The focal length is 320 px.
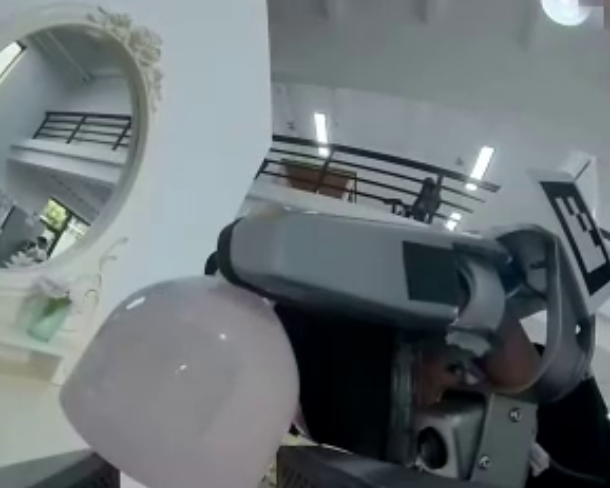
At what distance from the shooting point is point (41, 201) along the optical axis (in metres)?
0.541

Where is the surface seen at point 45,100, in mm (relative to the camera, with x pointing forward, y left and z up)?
(489, 501, 320)

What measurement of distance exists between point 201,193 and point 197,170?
0.326ft

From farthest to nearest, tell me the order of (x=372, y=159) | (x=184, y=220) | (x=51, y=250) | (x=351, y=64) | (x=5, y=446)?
(x=351, y=64) → (x=372, y=159) → (x=184, y=220) → (x=51, y=250) → (x=5, y=446)

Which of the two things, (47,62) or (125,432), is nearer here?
(125,432)

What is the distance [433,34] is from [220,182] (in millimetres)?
4771

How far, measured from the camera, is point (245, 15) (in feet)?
3.515

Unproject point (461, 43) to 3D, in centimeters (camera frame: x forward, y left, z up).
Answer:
(435.5, -237.7, 289.9)

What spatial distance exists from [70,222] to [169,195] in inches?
13.17

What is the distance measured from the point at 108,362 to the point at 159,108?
0.858m

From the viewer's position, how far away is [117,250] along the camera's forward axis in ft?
2.456

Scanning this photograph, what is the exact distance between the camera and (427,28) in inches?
170.33

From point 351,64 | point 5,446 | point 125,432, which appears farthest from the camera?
point 351,64

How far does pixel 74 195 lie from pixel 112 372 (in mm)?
758

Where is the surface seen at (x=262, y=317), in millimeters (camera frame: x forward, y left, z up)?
(90, 12, -21)

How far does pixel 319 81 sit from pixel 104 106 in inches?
191.95

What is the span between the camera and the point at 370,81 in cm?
480.7

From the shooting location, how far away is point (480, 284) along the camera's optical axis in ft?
0.364

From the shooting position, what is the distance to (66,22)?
0.444 m

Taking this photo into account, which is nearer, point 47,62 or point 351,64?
point 47,62

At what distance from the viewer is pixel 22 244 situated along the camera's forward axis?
509mm

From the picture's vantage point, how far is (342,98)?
5273 millimetres

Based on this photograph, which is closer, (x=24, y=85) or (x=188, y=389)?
(x=188, y=389)
